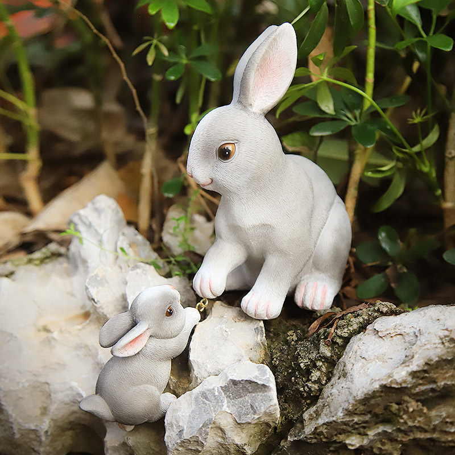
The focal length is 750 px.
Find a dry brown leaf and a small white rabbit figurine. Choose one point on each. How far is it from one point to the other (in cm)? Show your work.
Dry brown leaf: at (78, 198), depth ~ 54.2 cm
Small white rabbit figurine: at (266, 194), depth ~ 37.3 cm
Difference in the image plane ~ 12.8 cm
Depth difference = 54.2 - 37.3 = 16.9 cm
Distance = sqrt(difference in the image plane**2 + depth difference**2) = sqrt(12.8**2 + 16.9**2) = 21.2 cm
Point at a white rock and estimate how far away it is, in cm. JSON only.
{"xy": [224, 342], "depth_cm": 37.8}
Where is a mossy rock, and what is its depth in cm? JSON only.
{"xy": [311, 355], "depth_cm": 36.6}
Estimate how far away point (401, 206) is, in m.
0.548
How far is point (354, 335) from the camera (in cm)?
36.2
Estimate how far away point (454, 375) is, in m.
0.328
